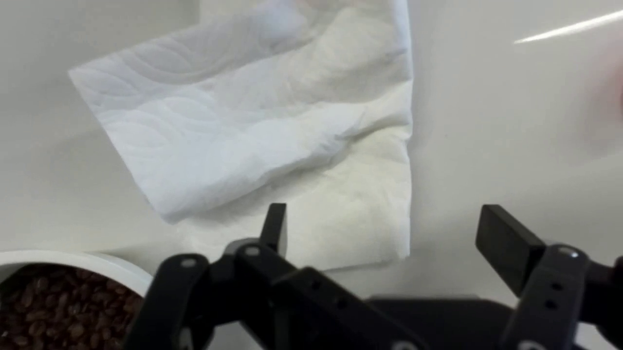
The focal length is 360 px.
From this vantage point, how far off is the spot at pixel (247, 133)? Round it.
19 cm
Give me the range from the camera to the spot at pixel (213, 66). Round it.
17 cm
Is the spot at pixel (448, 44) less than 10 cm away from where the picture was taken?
Nope
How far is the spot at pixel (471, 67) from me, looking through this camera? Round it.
23 cm
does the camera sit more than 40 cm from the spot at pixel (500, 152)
Nope
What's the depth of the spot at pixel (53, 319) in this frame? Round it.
23 cm
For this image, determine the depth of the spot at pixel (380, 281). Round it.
26 cm
